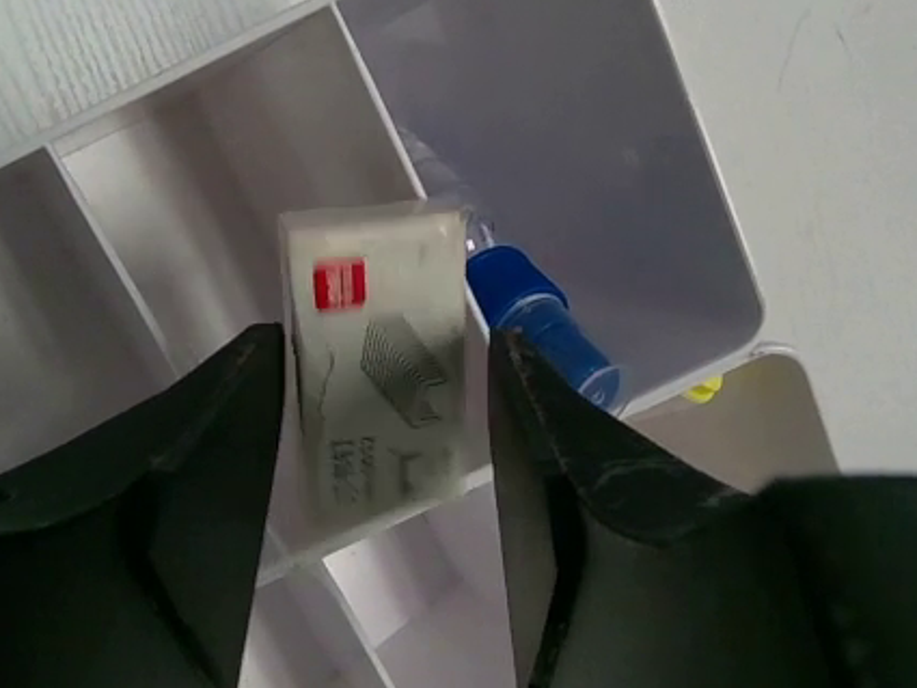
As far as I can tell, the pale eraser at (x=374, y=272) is 13 cm from the camera.
